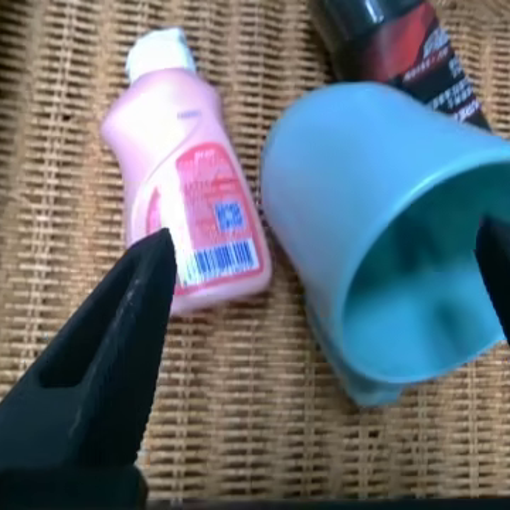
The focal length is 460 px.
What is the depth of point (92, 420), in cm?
7.1
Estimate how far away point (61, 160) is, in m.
0.197
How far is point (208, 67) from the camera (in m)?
0.219
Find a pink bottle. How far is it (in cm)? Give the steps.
Location: (189, 197)
Opposite edges: (134, 46), (215, 302)
Span in the image = sqrt((215 - 134)^2 + (302 - 46)^2) = 269 px
Actual span ≈ 11.1 cm
Depth = focal length * actual span / span in the image = 460 * 11.1 / 269 = 19.0 cm
